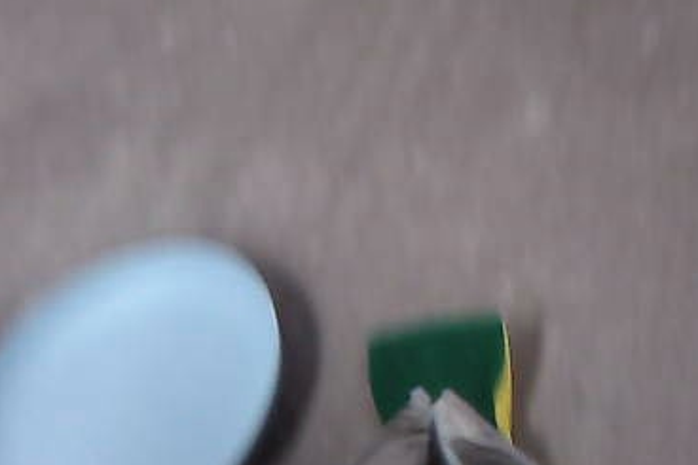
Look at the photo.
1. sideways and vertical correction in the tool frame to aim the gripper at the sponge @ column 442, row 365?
It's 0.5 centimetres to the right and 11.4 centimetres down in the gripper's frame.
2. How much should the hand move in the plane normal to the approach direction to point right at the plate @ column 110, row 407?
The alignment correction needed for the plate @ column 110, row 407 in the gripper's frame is 18.0 centimetres to the left and 18.0 centimetres down.
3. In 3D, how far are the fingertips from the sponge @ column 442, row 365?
25.4 centimetres in a straight line.
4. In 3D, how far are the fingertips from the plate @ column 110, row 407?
39.5 centimetres in a straight line.
